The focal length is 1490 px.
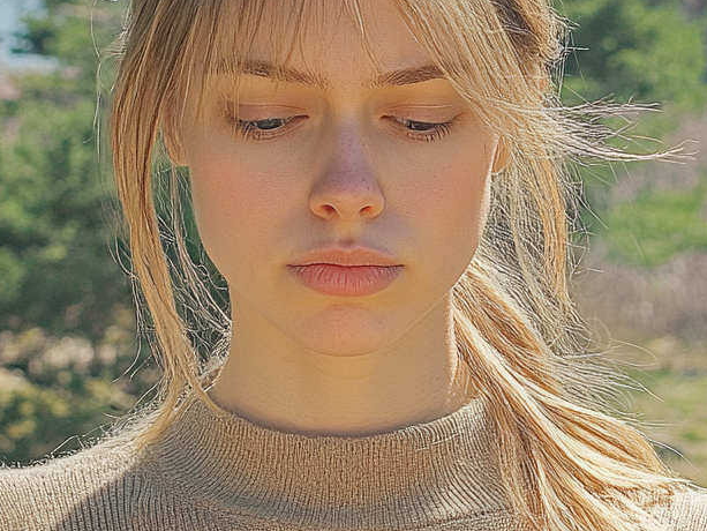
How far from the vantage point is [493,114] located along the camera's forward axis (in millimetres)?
1118

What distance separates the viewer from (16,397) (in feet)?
35.2

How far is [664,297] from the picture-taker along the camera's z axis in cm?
1770

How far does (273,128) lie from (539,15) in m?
0.26

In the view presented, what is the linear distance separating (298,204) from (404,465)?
0.26 metres

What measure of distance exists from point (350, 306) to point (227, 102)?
7.0 inches

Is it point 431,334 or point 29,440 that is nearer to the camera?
point 431,334

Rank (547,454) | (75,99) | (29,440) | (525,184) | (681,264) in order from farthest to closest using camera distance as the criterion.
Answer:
(681,264) → (75,99) → (29,440) → (525,184) → (547,454)

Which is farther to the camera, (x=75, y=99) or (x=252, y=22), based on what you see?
(x=75, y=99)

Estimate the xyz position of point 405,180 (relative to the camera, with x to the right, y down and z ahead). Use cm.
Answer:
(4, -6, 109)

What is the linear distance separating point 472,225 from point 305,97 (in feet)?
0.53

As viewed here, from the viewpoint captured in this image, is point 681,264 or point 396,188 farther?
point 681,264

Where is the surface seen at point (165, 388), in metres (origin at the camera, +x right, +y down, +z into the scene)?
(-0.17, 0.11, 1.37)

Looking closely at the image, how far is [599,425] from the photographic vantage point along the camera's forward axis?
1.33 metres

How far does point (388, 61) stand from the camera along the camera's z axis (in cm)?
109

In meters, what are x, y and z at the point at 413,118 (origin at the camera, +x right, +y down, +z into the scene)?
(0.04, -0.11, 1.10)

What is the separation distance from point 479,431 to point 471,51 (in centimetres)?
35

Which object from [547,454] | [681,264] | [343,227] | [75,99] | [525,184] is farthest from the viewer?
[681,264]

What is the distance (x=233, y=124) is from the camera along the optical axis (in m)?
1.11

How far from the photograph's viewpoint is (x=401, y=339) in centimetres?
123

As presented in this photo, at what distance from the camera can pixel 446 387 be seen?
50.2 inches

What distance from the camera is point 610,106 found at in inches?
56.1

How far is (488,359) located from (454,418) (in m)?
0.08
